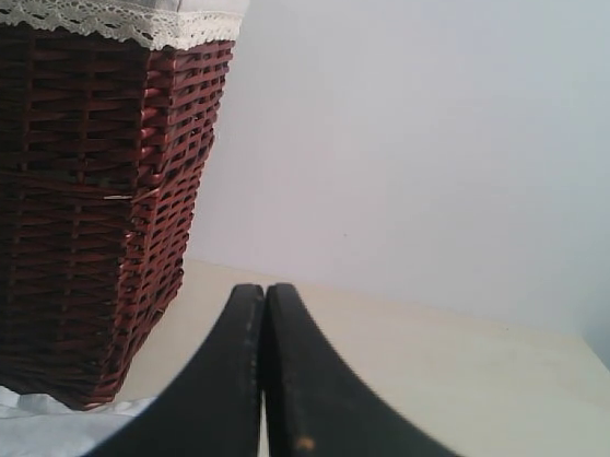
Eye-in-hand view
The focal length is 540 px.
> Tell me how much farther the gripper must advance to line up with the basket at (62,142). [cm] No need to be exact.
26
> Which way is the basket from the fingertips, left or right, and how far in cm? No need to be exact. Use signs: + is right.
-13
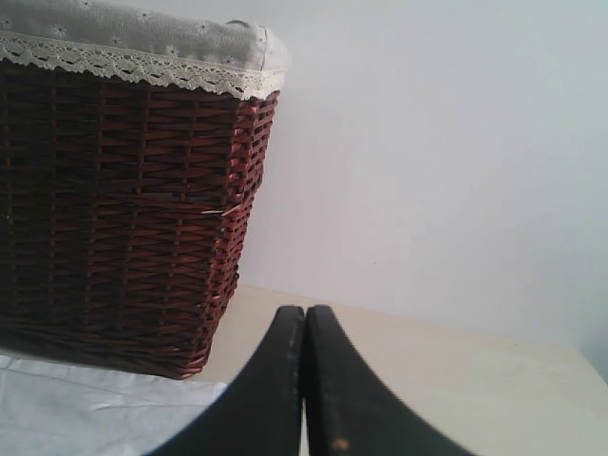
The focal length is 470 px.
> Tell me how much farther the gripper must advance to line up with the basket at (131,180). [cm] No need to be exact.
32
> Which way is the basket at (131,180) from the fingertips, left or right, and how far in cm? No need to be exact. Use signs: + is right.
-15
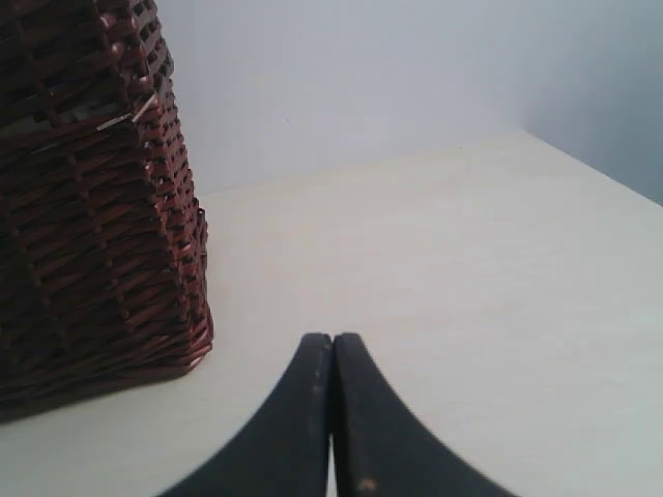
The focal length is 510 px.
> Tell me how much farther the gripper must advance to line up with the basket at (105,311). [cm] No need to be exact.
20
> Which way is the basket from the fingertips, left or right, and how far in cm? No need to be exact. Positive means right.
-14
